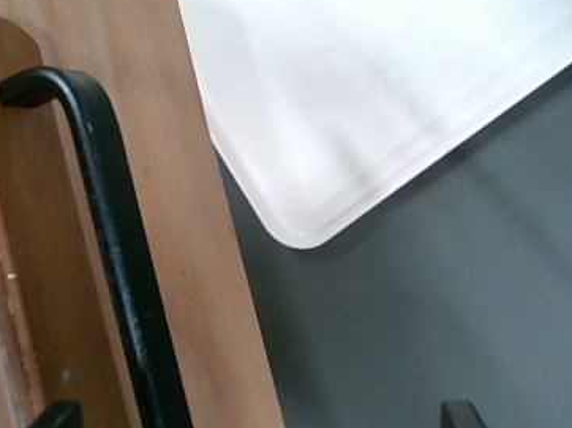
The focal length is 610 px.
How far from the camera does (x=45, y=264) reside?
6.54 inches

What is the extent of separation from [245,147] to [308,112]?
5.6 centimetres

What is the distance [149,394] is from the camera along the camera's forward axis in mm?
151

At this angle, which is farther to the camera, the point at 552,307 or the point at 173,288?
the point at 552,307

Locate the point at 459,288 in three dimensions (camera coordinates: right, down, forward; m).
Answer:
(0.109, 0.047, 0.384)

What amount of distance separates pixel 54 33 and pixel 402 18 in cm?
24.5

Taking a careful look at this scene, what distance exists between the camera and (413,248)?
0.395 metres

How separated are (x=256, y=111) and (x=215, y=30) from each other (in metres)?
0.069

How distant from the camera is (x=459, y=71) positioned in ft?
1.206

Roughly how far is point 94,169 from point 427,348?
298 mm

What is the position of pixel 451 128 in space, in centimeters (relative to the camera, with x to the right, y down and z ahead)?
(10.2, -5.3, 37.3)

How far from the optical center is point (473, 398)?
388 millimetres

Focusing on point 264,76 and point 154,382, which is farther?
point 264,76

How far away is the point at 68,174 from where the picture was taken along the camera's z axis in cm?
18.0

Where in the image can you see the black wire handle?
(120,299)

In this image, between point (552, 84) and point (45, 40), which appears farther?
point (552, 84)

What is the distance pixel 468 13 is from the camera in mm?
361

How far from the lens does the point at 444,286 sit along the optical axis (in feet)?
1.273
